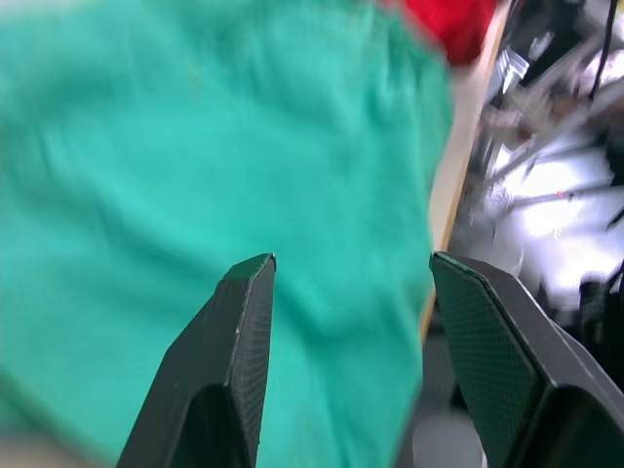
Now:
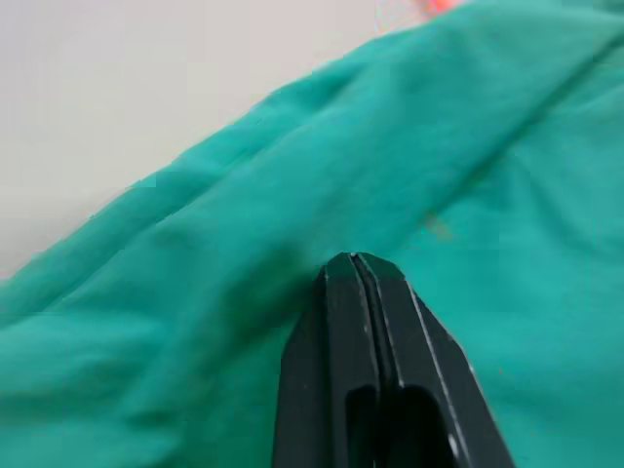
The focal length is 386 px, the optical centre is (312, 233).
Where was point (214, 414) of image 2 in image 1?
[65, 128]
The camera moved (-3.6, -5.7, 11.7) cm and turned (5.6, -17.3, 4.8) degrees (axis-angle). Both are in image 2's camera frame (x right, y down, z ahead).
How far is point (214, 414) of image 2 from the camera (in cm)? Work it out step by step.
Same point in image 1: (65, 128)
Lens distortion: small
Without the rotation = (65, 128) rotated by (-5.6, 17.3, -4.8) degrees = (204, 192)
Parallax in y = 192 - 414 = -222 px
Pixels from centre = 192 - 233 = -41 px
Depth = (focal length · move down - pixels from centre · move ahead) / parallax = (386 · (-5.7) - (-41) · 11.7) / (-222) = (-2200.2 - (-479.7)) / (-222) = -1720.5 / (-222) = 7.8 cm
